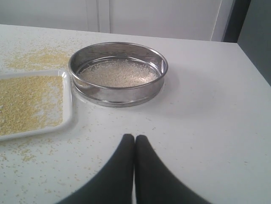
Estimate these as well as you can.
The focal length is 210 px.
(1) The surface at (126,166) to the white tray near (65,99), how far? No need to be exact. Don't use digits.
Solution: thirty-five centimetres
(2) What depth does the camera see the surface at (23,165) at? No need to be exact. Don't use digits.
Solution: twenty-nine centimetres
(3) Is the white tray near (65,99) less than 90 centimetres out from the lens?
Solution: yes
(4) Between the surface at (14,43) and the sieve near (118,72), which is further from where the shot was taken?
Solution: the surface at (14,43)
(5) what depth is the surface at (81,35) at
No need to be exact. Don't use digits.
Solution: sixty-eight centimetres
(6) What's the camera's distance to the surface at (55,163)? No need to be exact. Don't use digits.
Solution: thirty centimetres
(7) Camera distance of the surface at (126,166)? No need to be exact. Don't use digits.
Solution: eight centimetres
